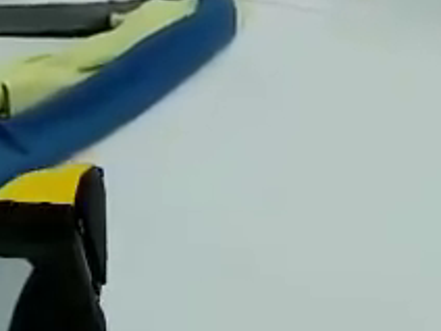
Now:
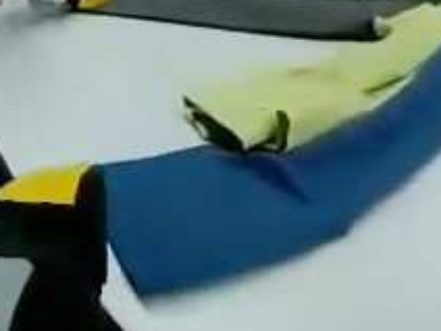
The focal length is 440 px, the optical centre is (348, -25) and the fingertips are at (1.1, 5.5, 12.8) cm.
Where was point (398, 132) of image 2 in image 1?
[105, 99]
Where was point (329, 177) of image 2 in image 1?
[47, 135]
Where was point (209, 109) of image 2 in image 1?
out of view
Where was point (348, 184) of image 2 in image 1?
[60, 138]
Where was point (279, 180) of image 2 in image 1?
[7, 138]
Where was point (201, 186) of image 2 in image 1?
out of view
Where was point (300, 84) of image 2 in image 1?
[33, 68]
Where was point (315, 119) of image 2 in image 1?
[34, 91]
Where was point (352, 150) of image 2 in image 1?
[67, 114]
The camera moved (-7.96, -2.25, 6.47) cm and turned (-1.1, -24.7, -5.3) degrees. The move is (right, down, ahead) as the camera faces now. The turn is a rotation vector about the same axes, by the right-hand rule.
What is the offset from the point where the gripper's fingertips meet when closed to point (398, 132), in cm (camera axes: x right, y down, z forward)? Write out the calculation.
In image 1: (105, 99)
Lens distortion: too large to triangulate
Depth ≈ 23.9 cm
Right of the camera ≈ 2.8 cm
Down from the camera ≈ 9.0 cm
From the fingertips = (right, down, depth) − fingertips = (2.8, 9.0, 23.9) − (1.1, 5.5, 12.8) = (1.7, 3.5, 11.1) cm
Between the fingers? no
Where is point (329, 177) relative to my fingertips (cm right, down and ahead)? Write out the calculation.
In image 1: (47, 135)
Lens distortion: too large to triangulate
Depth ≈ 20.1 cm
Right of the camera ≈ -1.0 cm
Down from the camera ≈ 10.0 cm
From the fingertips = (right, down, depth) − fingertips = (-1.0, 10.0, 20.1) − (1.1, 5.5, 12.8) = (-2.1, 4.5, 7.3) cm
Between the fingers? no
